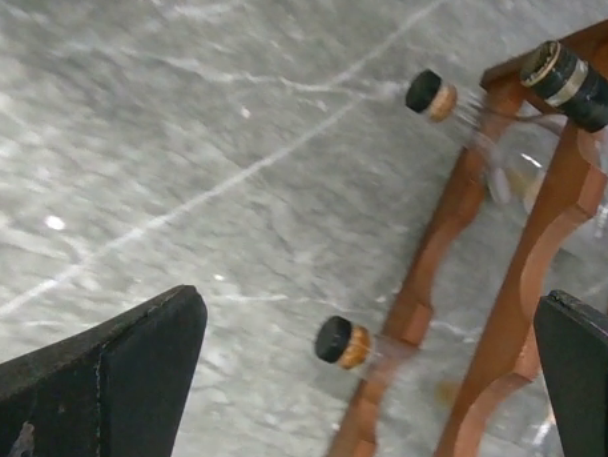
State whether the fingertips appear to the right or left of the black cap at <331, 341> in the image.
right

Would a 13 cm forward shift leave the gripper's fingertips short of the black cap at <331, 341>? Return a boolean.
false

